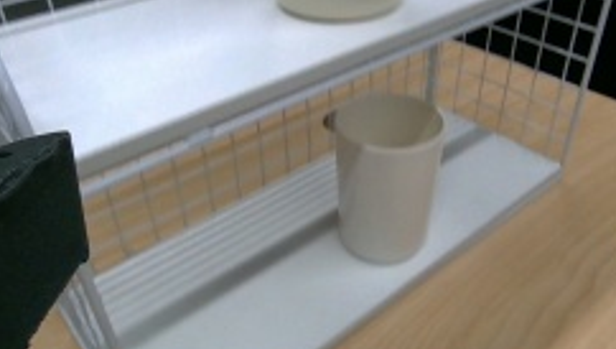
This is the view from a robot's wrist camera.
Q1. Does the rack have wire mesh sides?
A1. Yes, it does.

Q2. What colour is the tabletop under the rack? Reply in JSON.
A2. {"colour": "light brown"}

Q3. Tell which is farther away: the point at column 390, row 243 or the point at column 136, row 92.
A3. Between the point at column 390, row 243 and the point at column 136, row 92, the more distant from the lens is the point at column 390, row 243.

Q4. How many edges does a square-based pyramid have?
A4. A square-based pyramid has eight edges.

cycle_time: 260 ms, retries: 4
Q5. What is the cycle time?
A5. The cycle time is 260 ms.

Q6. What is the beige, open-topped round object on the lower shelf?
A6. It is a cup or pitcher.

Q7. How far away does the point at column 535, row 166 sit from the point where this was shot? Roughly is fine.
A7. From where the picture was taken, the point at column 535, row 166 is about 48 centimetres away.

